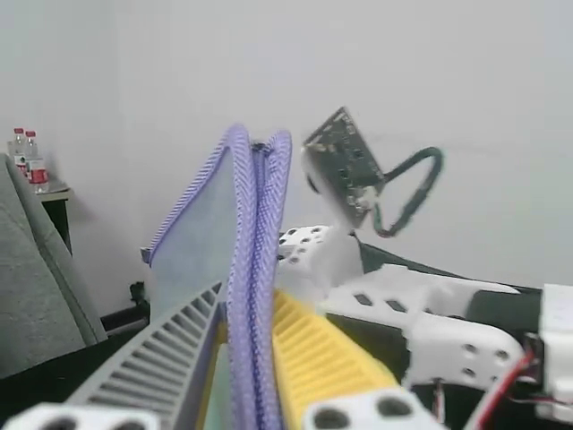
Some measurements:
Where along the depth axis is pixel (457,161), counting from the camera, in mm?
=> about 704 mm
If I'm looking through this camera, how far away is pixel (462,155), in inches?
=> about 27.4 in
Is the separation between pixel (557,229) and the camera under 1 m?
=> yes
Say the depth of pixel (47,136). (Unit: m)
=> about 1.723 m
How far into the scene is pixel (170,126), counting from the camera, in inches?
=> about 53.6 in
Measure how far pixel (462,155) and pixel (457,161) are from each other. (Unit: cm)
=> about 1.4 cm
